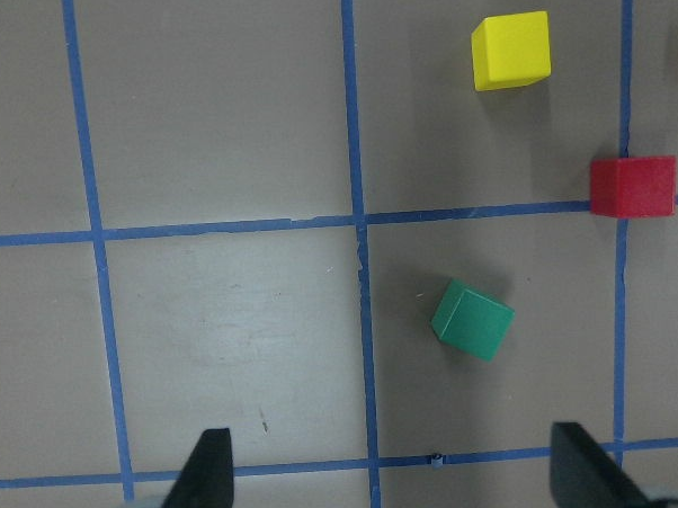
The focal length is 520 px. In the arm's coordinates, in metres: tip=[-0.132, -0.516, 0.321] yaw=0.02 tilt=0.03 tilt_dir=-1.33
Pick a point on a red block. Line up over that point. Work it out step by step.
Red block: pixel (633, 186)
Spot straight below the gripper: (357, 264)
Error right in the image ≈ 0.225 m
Error up in the image ≈ 0.071 m
Image right, in the arm's axes = (cos(yaw), sin(yaw)) = (cos(0.02), sin(0.02)) = (1.000, 0.020)
Image up, in the arm's axes = (-sin(yaw), cos(yaw)) = (-0.020, 1.000)
Move = error right * image right + error up * image up = 0.225 * (1.000, 0.020) + 0.071 * (-0.020, 1.000) = (0.224, 0.075) m
Goal = tip + move = (-0.132, -0.516) + (0.224, 0.075) = (0.092, -0.441) m
Distance to move = sqrt(0.224^2 + 0.075^2) = 0.236 m
Lined up before moving (within 0.02 m)? 0.236 >= 0.02, so no
